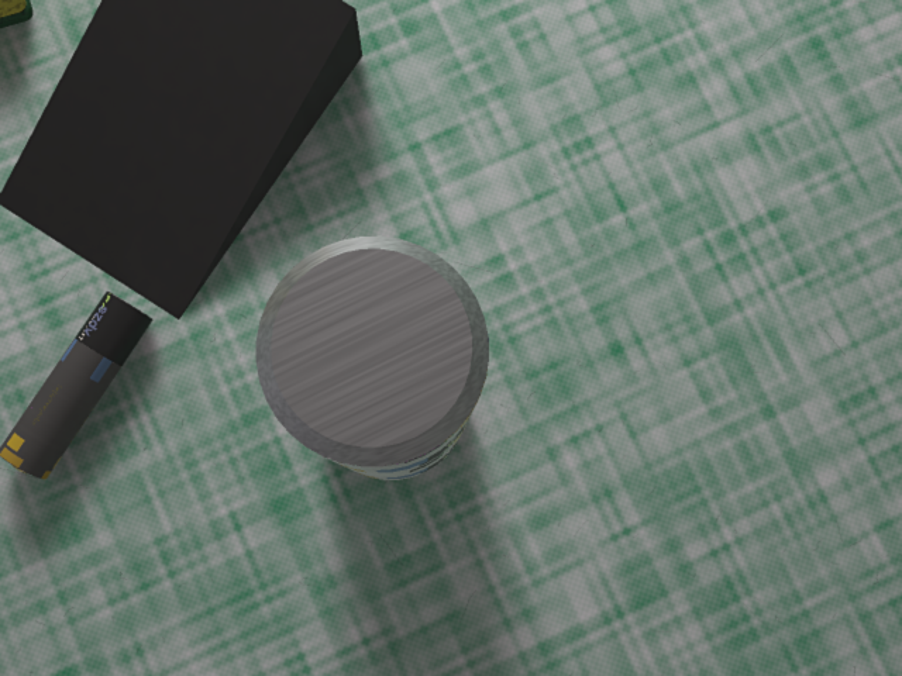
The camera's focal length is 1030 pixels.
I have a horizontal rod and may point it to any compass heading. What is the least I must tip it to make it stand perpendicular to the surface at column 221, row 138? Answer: approximately 73 deg
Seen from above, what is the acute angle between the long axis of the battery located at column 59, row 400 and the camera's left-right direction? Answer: approximately 59 deg
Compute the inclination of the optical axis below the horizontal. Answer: approximately 81 deg
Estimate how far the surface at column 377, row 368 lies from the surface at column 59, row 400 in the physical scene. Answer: approximately 16.0 cm
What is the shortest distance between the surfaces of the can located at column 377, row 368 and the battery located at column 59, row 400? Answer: approximately 6.1 cm
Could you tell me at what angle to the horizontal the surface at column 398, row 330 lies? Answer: approximately 0 deg
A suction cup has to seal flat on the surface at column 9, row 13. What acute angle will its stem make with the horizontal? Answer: approximately 2 deg
